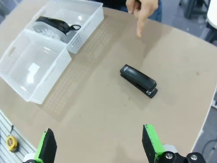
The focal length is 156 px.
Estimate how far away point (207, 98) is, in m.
0.403
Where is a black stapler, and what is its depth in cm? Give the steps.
Location: (138, 80)
Opposite edges: (122, 66), (156, 92)
Apparent size = √((156 − 122)² + (92 − 66)²) = 43 px
True size ≈ 11.8 cm
Depth = focal length × true size ÷ apparent size = 156 × 11.8 ÷ 43 = 42.8 cm
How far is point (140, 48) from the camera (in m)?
0.496
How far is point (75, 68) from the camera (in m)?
0.511
